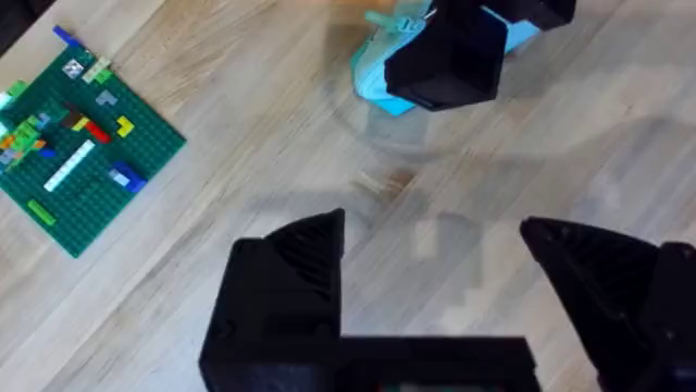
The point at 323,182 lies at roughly 0.400m from the camera.
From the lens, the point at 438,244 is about 0.393m away.
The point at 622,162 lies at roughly 0.401m from the camera.
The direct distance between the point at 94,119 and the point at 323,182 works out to 0.243m.
